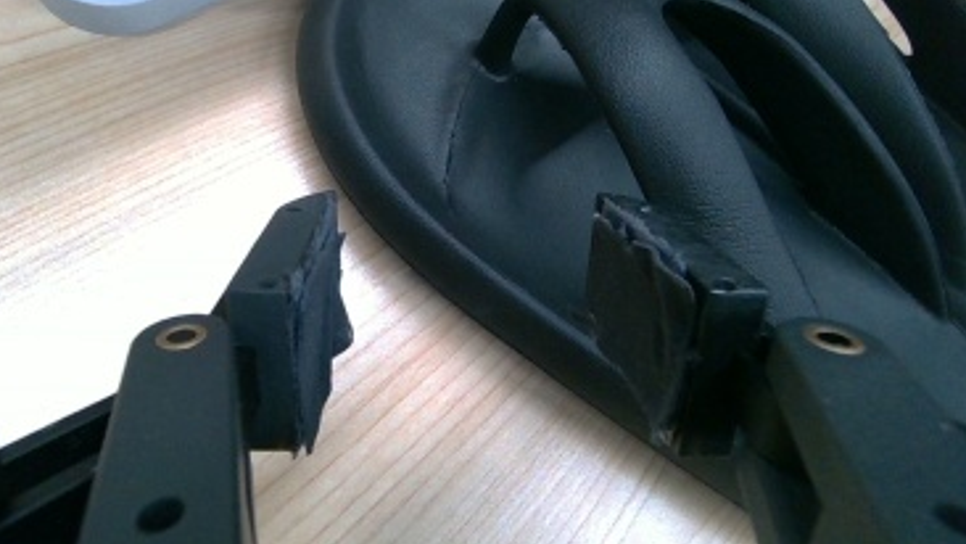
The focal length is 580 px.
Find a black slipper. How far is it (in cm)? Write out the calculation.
Position in the image: (473, 149)
Endpoints: (528, 357), (770, 27)
Span in pixels = √((770 - 528)² + (357 - 27)²) = 409 px
Physical span ≈ 11.6 cm
Distance from the camera = focal length · physical span / span in pixels = 580 · 11.6 / 409 = 16.4 cm
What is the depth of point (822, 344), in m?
0.066
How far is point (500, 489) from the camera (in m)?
0.149
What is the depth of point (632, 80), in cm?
13.3
